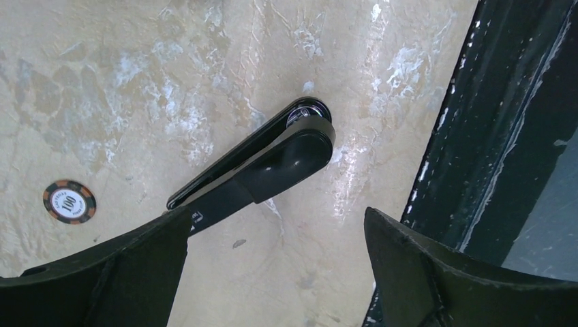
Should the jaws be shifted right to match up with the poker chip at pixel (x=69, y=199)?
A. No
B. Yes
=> A. No
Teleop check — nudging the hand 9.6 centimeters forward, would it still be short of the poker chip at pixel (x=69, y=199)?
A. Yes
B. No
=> B. No
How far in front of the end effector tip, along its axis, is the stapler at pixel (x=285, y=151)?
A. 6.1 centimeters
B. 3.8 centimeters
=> B. 3.8 centimeters
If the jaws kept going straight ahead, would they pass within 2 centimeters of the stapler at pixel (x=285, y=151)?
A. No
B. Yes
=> B. Yes
